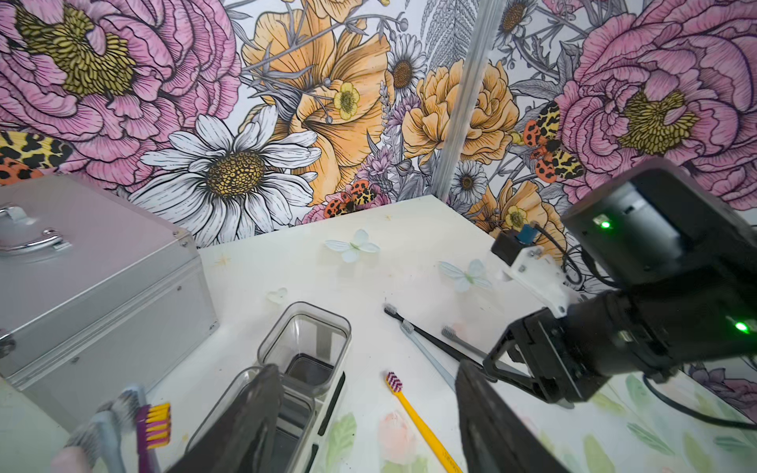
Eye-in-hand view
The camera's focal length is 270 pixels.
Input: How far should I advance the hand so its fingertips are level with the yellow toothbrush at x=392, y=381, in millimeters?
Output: 159 mm
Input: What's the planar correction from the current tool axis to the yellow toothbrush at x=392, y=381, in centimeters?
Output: right: 2.9 cm; down: 23.0 cm
